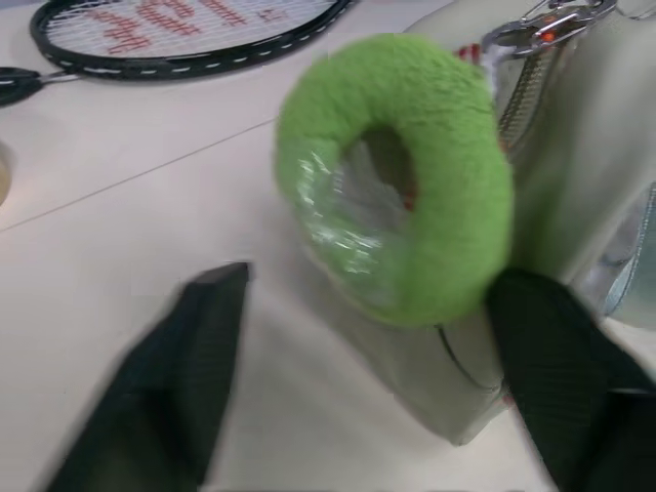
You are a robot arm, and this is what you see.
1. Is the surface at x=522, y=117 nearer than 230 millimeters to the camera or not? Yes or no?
yes
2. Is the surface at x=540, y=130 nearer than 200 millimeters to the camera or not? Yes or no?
yes
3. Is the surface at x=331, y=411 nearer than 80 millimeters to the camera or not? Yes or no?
no
